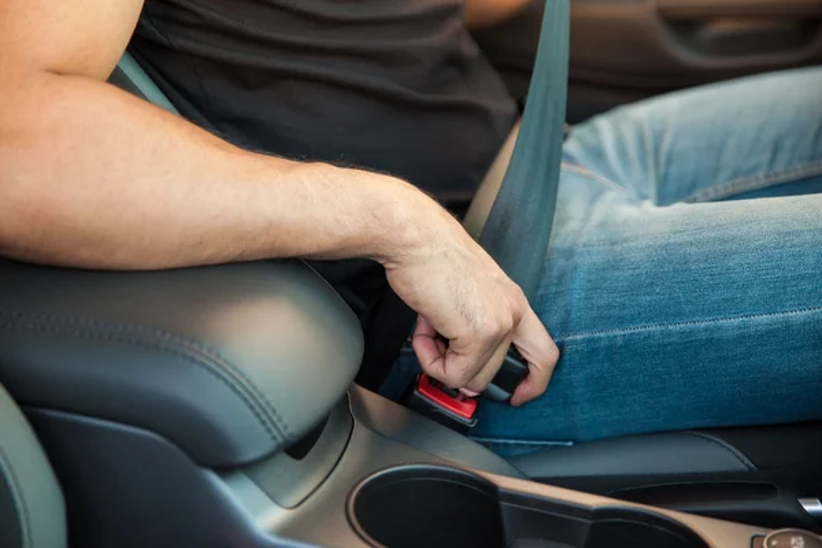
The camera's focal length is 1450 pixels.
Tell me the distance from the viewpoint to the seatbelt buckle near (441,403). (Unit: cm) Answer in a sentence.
The seatbelt buckle near (441,403) sits 93.9 centimeters from the camera.

